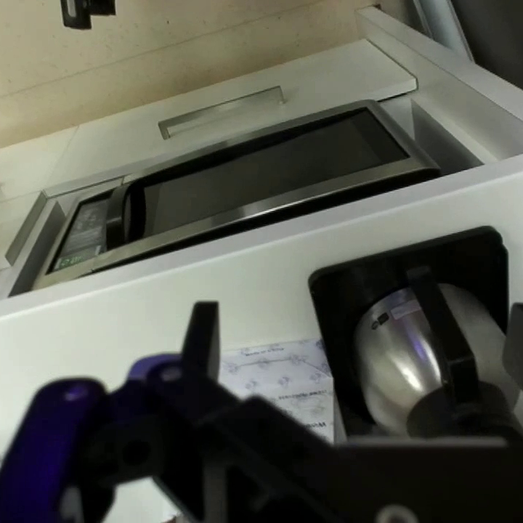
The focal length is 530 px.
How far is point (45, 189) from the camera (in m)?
0.968
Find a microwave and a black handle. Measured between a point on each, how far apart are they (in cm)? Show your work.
Microwave: pixel (333, 157), depth ≈ 76.8 cm
Black handle: pixel (126, 215), depth ≈ 77.9 cm
Gap across the image ≈ 31.1 cm
Depth gap = 77.9 − 76.8 = 1.1 cm
Total distance = √(gap across the image² + depth gap²) = √(31.1² + 1.1²) = 31.1 cm
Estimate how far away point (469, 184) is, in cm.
56.0
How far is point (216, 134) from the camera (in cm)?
95.4
